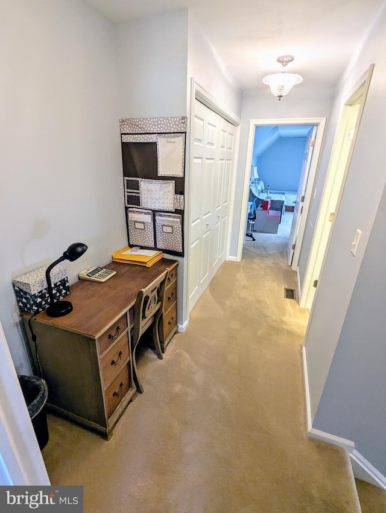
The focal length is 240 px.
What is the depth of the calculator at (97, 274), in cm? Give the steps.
Endpoints: (81, 271), (112, 276)
Actual size ≈ 22.4 cm
Size in the image = √((112 − 81)² + (276 − 271)²) = 31 px
Depth = focal length × actual size ÷ size in the image = 240 × 22.4 ÷ 31 = 173.4 cm
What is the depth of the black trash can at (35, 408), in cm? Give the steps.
Endpoints: (20, 375), (42, 449)
Actual size ≈ 41.6 cm
Size in the image = √((42 − 20)² + (449 − 375)²) = 77 px
Depth = focal length × actual size ÷ size in the image = 240 × 41.6 ÷ 77 = 129.7 cm
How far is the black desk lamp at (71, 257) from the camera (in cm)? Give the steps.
Endpoints: (71, 244), (53, 317)
Actual size ≈ 39.1 cm
Size in the image = √((71 − 53)² + (317 − 244)²) = 75 px
Depth = focal length × actual size ÷ size in the image = 240 × 39.1 ÷ 75 = 125.1 cm
